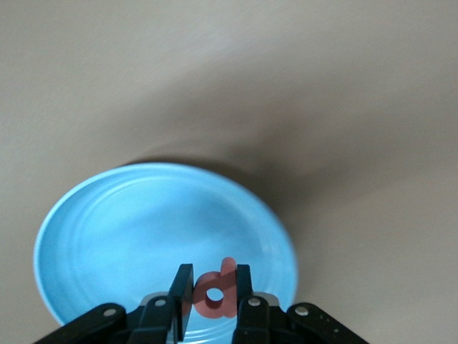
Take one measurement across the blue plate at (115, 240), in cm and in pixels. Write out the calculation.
Real span ≈ 17.6 cm
Opposite edges: (35, 248), (284, 231)
Apparent span = √((284 - 35)² + (248 - 231)²) = 250 px
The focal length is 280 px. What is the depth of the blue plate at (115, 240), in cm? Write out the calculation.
Depth = focal length × real span / apparent span = 280 × 17.6 / 250 = 19.7 cm
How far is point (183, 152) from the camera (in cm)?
19.8
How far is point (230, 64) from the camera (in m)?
0.178
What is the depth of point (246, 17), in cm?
16.9
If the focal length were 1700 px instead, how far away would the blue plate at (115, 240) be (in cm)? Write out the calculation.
Depth = focal length × real span / apparent span = 1700 × 17.6 / 250 = 119.7 cm
